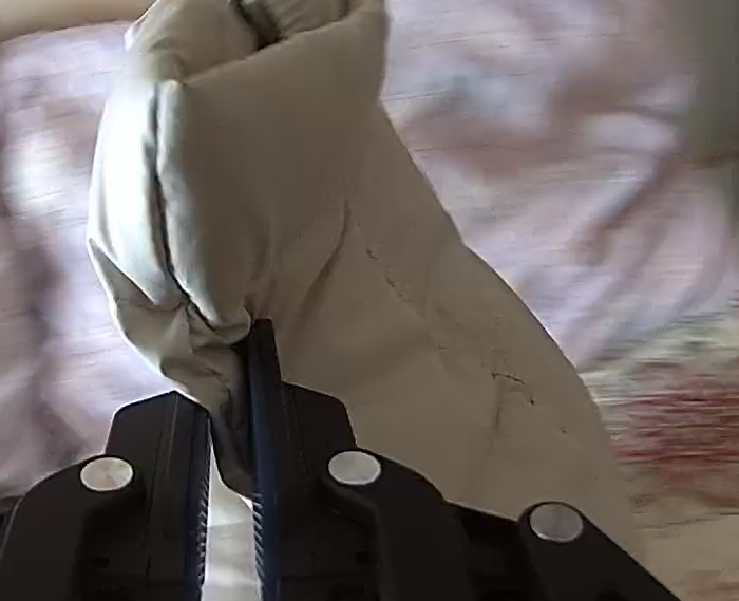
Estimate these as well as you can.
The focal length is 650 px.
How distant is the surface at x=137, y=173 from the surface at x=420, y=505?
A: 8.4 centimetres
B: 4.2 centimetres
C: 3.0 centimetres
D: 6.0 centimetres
D: 6.0 centimetres
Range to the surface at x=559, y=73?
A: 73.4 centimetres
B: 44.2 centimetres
B: 44.2 centimetres
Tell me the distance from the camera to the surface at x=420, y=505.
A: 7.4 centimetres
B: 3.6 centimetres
A: 7.4 centimetres
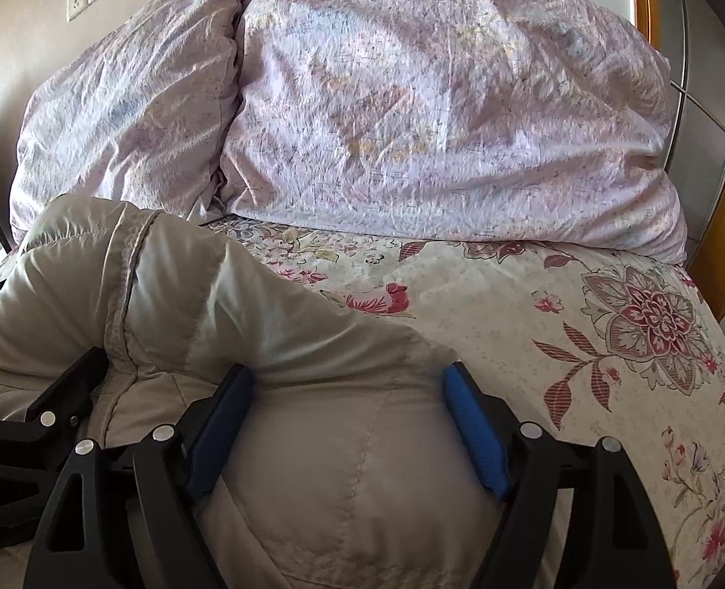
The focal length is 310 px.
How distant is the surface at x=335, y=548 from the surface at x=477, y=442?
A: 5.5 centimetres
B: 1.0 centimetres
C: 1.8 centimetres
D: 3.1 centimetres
A: 5.5 centimetres
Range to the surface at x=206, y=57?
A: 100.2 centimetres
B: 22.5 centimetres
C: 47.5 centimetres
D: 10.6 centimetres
B: 22.5 centimetres
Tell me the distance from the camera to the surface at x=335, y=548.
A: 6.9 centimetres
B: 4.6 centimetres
A: 6.9 centimetres
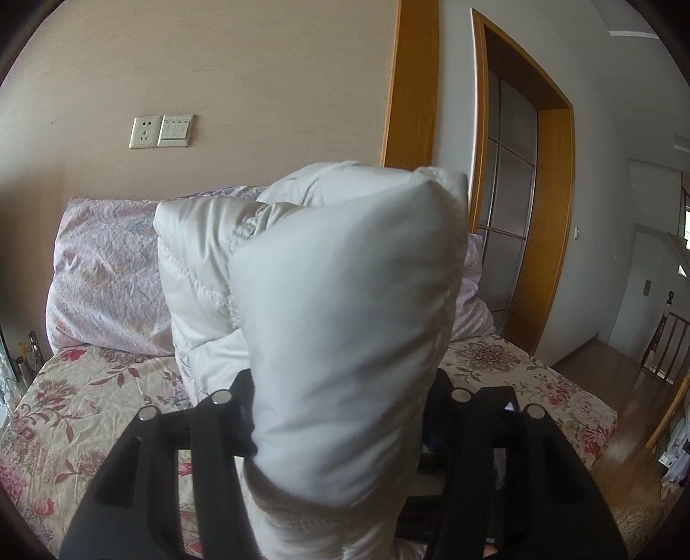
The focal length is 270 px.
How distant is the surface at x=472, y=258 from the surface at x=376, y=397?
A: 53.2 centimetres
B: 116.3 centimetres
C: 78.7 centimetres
C: 78.7 centimetres
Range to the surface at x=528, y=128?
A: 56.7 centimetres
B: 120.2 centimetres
B: 120.2 centimetres
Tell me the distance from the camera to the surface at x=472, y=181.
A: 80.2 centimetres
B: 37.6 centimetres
A: 80.2 centimetres
